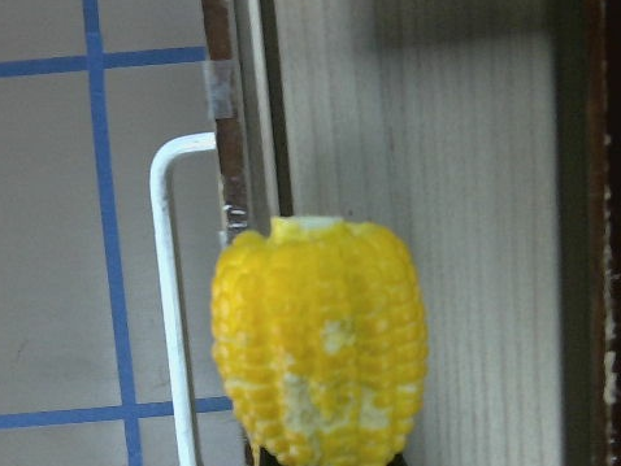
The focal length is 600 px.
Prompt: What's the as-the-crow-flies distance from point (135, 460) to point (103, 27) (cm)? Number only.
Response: 29.7

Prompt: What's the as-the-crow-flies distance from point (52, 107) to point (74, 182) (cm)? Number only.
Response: 5.2

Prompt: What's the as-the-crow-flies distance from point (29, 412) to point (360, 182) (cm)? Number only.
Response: 29.0

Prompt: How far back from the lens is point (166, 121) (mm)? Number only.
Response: 404

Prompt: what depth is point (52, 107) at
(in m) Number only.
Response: 0.398

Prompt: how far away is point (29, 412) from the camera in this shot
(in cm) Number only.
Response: 40.8

